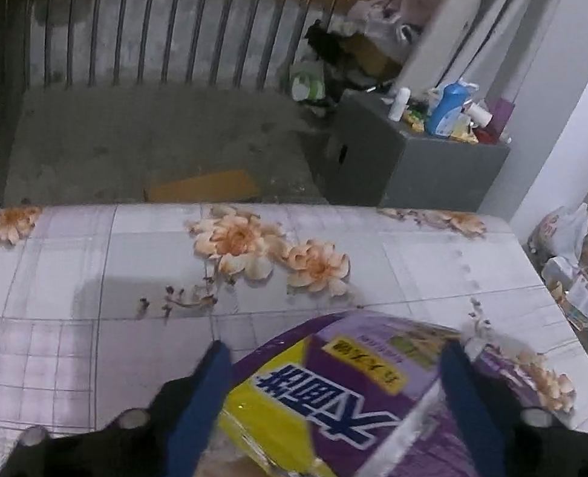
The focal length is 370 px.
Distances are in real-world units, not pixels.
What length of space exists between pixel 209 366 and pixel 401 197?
1.12 m

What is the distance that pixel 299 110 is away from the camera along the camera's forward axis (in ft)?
6.80

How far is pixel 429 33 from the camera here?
112.4 centimetres

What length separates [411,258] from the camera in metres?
0.43

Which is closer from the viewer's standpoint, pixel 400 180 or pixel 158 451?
pixel 158 451

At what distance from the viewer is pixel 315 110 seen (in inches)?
81.54

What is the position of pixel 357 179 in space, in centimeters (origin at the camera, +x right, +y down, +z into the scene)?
(20.7, -19.7, 121.2)

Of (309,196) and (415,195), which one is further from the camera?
(309,196)

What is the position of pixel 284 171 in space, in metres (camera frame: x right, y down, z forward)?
(-0.041, -0.275, 1.514)

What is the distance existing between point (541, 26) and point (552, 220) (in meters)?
0.86

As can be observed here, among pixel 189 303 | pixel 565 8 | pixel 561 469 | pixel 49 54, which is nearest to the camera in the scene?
pixel 561 469

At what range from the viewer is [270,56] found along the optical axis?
7.059ft

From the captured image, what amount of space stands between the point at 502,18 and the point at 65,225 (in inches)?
61.03

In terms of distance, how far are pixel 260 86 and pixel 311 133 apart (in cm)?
67.8

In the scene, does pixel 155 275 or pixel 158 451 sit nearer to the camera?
pixel 158 451

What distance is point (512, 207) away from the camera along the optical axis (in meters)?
1.33

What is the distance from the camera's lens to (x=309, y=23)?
2.03m

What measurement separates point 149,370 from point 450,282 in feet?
1.12

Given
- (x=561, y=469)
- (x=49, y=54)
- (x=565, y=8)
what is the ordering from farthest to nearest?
1. (x=49, y=54)
2. (x=565, y=8)
3. (x=561, y=469)

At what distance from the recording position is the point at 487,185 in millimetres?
1309

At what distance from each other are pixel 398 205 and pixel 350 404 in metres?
1.05

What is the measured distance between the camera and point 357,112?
1.16 m

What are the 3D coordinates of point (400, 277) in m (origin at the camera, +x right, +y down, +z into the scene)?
(0.117, 0.043, 0.399)
